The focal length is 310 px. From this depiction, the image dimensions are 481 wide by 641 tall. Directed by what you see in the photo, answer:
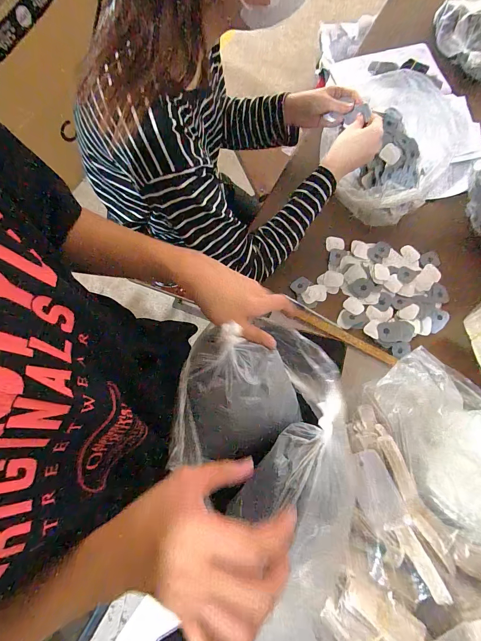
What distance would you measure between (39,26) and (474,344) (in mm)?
1751

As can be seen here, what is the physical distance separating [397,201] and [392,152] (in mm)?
117

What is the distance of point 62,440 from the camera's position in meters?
0.235

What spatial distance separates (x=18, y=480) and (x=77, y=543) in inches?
3.71

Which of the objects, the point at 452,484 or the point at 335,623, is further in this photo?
the point at 452,484

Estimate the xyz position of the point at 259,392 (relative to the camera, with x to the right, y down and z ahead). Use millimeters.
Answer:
(22, 82, 352)

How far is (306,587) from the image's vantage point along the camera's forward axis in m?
0.379

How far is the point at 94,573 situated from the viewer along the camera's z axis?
0.838 ft

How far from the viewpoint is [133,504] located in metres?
0.266

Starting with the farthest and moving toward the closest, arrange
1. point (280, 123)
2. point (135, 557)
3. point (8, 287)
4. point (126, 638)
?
point (280, 123), point (126, 638), point (135, 557), point (8, 287)

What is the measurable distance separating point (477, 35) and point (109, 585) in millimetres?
1159

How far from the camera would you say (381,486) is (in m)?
0.398

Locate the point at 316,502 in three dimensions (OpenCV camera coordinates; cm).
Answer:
(8.1, 19.2, 32.3)

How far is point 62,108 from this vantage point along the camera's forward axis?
1410mm

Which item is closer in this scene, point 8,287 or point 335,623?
point 8,287

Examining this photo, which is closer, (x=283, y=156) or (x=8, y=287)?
(x=8, y=287)

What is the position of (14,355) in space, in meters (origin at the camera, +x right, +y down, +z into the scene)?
(-0.141, 0.021, 0.193)

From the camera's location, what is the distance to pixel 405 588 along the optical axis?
1.246 feet

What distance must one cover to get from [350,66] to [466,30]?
25.3cm

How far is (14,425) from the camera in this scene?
0.632 ft

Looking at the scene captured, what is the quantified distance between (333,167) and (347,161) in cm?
2.4

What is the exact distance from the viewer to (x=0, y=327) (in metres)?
0.190

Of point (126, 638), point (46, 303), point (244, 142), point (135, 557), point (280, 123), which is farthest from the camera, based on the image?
point (244, 142)
